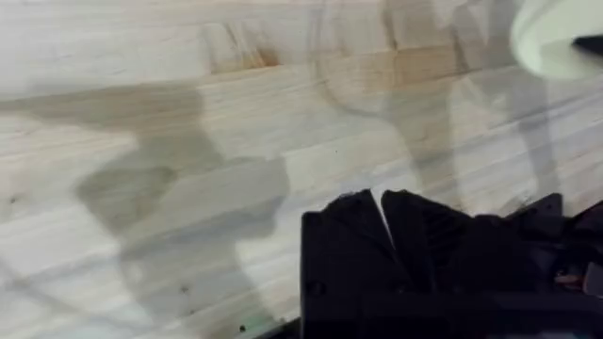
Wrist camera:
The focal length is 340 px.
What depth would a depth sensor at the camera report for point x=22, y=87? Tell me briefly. Looks like 0.263 m.
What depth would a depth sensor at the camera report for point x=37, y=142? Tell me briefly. Looks like 0.272 m.
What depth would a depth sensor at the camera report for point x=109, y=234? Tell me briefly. Looks like 0.303 m.
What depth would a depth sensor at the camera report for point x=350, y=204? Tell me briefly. Looks like 0.175 m.
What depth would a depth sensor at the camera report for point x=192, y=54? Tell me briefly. Looks like 0.318 m.
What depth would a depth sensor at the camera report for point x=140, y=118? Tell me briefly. Looks like 0.304 m.
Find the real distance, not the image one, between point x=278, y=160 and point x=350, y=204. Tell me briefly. 0.204 m or so.
